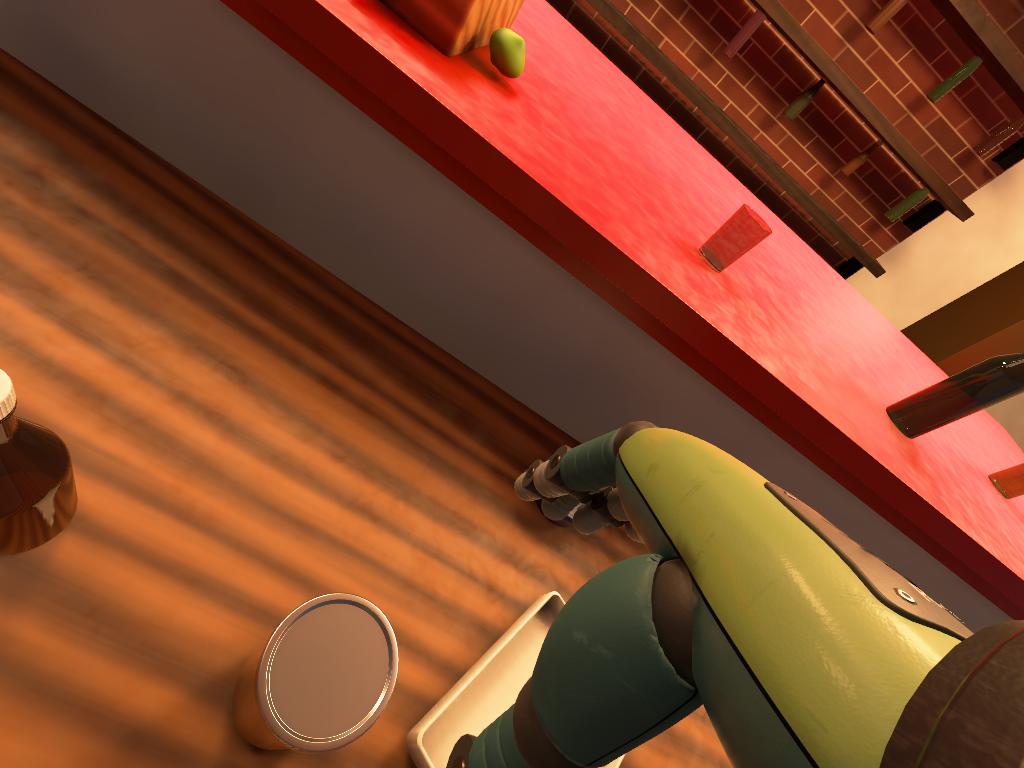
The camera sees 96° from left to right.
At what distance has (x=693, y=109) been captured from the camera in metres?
2.435

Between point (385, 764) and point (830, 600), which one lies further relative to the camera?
point (385, 764)

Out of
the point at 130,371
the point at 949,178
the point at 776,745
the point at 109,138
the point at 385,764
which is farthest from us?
the point at 949,178

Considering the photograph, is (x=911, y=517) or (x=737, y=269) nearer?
(x=911, y=517)

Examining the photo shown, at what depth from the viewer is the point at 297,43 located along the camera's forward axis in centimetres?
54.4

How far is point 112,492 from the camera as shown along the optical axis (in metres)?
0.392

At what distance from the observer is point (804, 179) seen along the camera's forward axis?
8.255 feet

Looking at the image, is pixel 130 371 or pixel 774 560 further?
pixel 130 371

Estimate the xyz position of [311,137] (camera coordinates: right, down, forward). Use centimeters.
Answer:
(-29.1, -35.8, 66.4)

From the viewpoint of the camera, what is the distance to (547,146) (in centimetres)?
68.3

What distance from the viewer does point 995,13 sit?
1964 mm

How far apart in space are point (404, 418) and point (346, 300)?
200 millimetres

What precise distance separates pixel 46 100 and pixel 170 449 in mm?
502

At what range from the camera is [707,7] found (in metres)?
2.169

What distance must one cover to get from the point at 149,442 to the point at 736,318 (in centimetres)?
77.8

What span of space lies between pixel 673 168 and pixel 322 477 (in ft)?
3.493

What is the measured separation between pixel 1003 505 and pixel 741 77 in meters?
2.196

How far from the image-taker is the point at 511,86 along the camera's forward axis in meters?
0.748

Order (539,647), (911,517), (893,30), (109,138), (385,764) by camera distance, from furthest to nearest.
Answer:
(893,30), (911,517), (109,138), (539,647), (385,764)

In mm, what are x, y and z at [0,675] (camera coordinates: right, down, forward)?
(-342, 195, 306)

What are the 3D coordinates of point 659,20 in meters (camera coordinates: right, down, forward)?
(0.721, -1.777, 2.239)

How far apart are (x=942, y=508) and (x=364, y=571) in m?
0.861

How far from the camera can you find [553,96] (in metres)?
0.861
